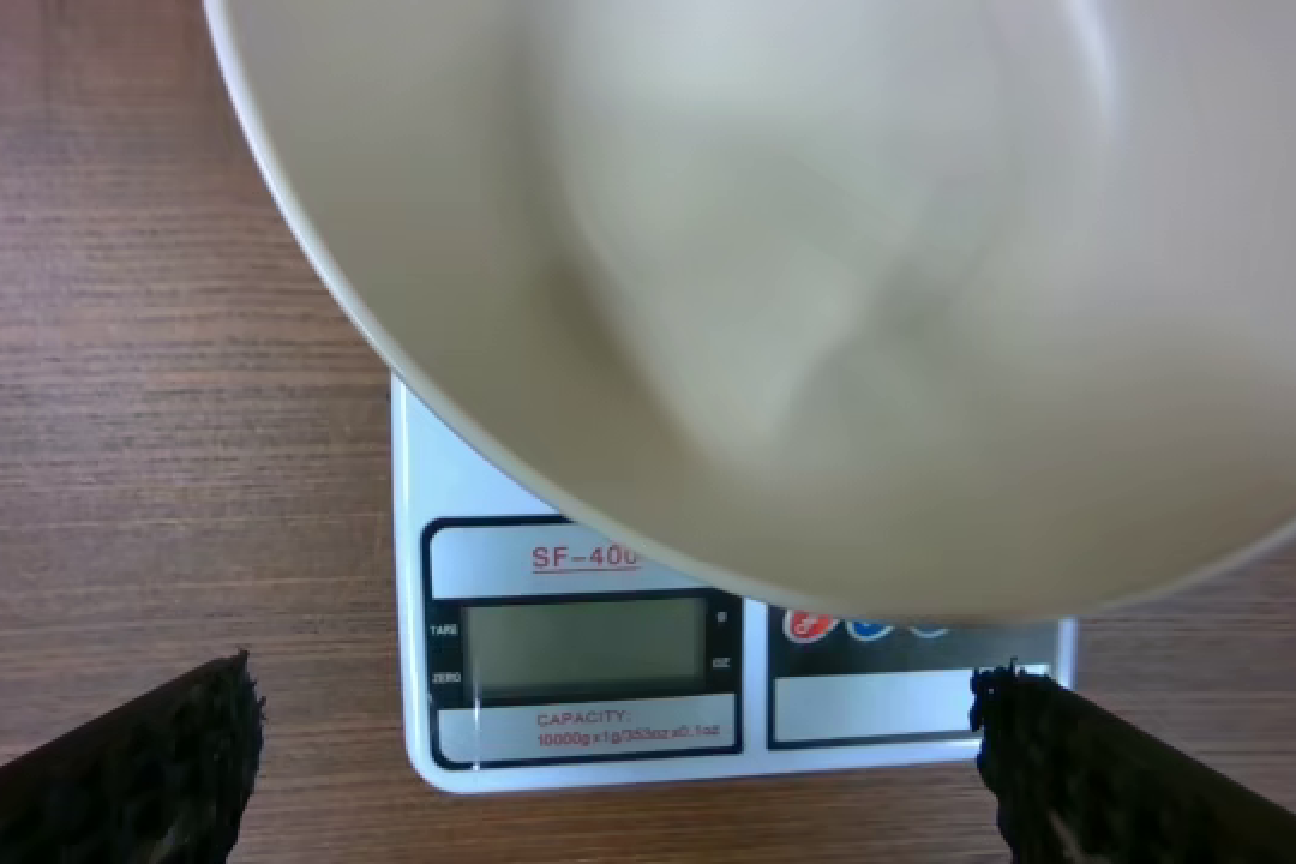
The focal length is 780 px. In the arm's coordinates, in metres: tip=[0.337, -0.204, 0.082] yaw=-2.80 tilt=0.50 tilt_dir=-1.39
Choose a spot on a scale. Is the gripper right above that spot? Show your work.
Scale: pixel (601, 675)
Going straight down, the gripper lands at: (603, 606)
Gap right in the picture ~ 0.000 m
Gap up in the picture ~ -0.016 m
Picture right, in the arm's axes = (cos(yaw), sin(yaw)) = (cos(-2.80), sin(-2.80)) = (-0.942, -0.335)
Picture up, in the arm's axes = (-sin(yaw), cos(yaw)) = (0.335, -0.942)
Move = gap right * picture right + gap up * picture up = 0.000 * (-0.942, -0.335) + (-0.016) * (0.335, -0.942) = (-0.005, 0.015) m
Goal = tip + move = (0.337, -0.204) + (-0.005, 0.015) = (0.332, -0.189) m
Length of the move = sqrt((-0.005)**2 + 0.015**2) = 0.016 m
Lined up (within 0.02 m)? 0.016 < 0.02, so yes
